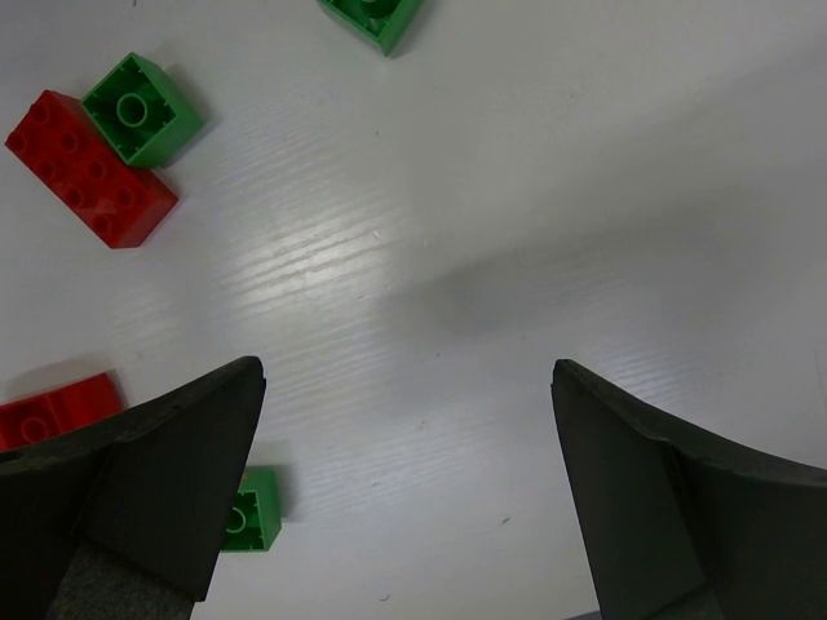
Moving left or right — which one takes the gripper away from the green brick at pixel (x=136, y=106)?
right
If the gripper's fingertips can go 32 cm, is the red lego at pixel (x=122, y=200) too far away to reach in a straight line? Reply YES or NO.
NO
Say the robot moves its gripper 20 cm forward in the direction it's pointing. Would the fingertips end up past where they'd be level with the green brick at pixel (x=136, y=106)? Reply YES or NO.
YES
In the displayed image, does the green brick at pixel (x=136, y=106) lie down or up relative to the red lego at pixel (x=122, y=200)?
up
